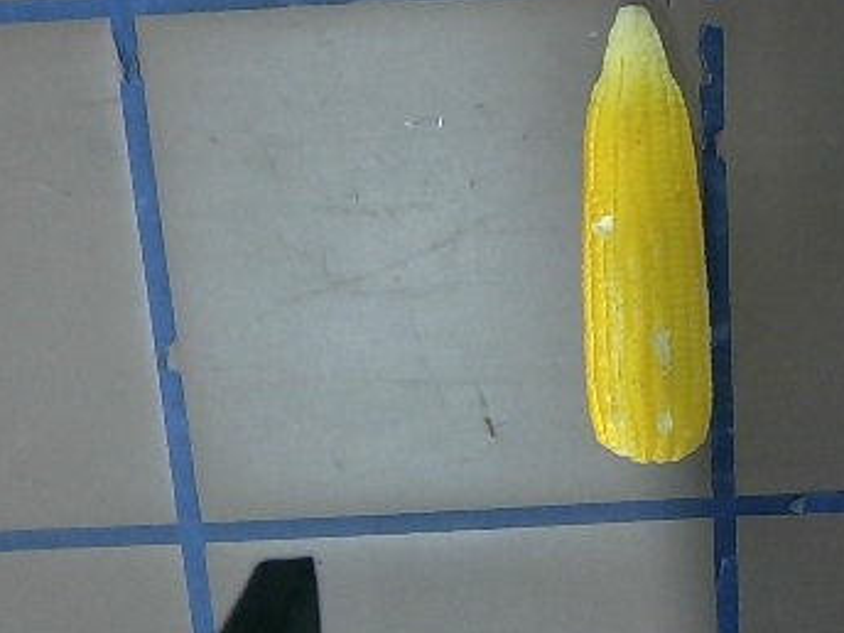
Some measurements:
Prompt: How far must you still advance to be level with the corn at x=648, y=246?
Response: 0.28 metres.

